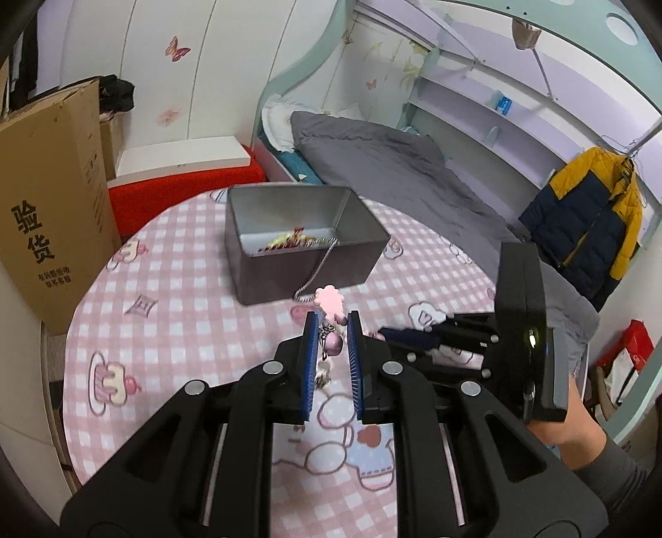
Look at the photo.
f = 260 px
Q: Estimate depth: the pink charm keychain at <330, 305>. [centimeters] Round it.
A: The depth is 13 cm.
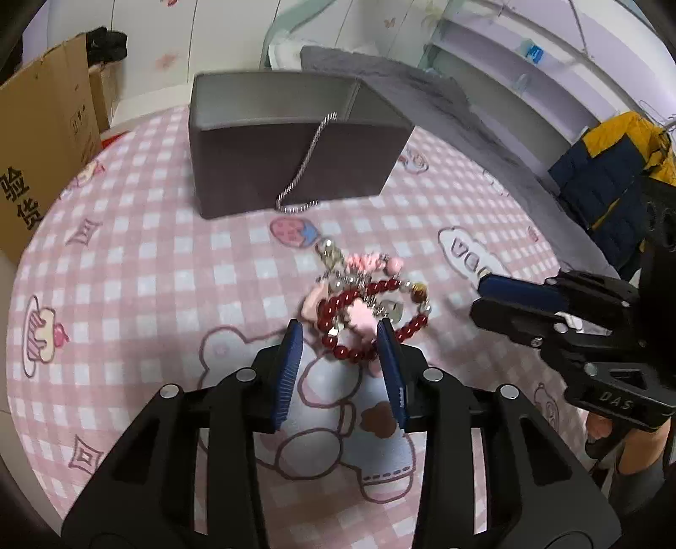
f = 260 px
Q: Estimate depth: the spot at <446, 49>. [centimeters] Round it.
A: The depth is 125 cm.
